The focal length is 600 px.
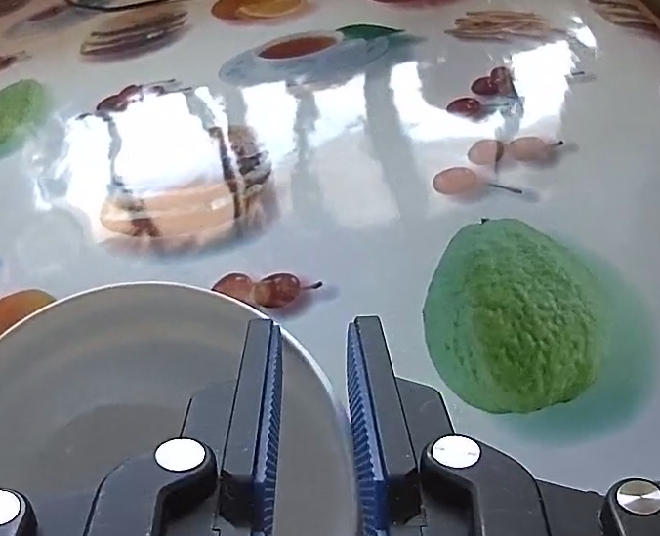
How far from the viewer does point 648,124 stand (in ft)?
0.908

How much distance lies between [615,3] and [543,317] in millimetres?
270

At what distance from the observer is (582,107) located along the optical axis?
29.5 centimetres

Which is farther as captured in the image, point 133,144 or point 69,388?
point 133,144

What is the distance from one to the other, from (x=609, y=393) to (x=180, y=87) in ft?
1.026

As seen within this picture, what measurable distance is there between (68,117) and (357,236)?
0.774 feet

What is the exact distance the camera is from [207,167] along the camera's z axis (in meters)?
0.315

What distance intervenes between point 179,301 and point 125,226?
0.529ft

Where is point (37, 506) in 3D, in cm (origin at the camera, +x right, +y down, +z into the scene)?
(-4.0, 3.5, 7.2)

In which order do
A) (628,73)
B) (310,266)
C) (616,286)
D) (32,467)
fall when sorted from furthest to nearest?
1. (628,73)
2. (310,266)
3. (616,286)
4. (32,467)

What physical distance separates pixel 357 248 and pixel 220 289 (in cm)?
6.3

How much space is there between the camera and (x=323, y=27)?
0.394 meters

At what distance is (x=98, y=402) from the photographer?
0.498ft

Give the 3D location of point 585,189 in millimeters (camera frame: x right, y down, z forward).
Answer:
(119, -33, 259)

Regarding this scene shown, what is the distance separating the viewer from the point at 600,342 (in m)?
0.212

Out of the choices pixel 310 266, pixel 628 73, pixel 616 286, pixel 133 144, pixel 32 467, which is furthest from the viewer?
pixel 133 144

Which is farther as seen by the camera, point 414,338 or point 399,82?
point 399,82

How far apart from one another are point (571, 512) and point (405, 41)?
343mm

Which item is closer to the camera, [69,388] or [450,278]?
[69,388]

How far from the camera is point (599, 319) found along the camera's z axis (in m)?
0.217

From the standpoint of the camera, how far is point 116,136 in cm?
34.9

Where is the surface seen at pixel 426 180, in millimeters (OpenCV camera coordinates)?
(46, -41, 282)

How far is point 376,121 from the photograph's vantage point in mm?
317
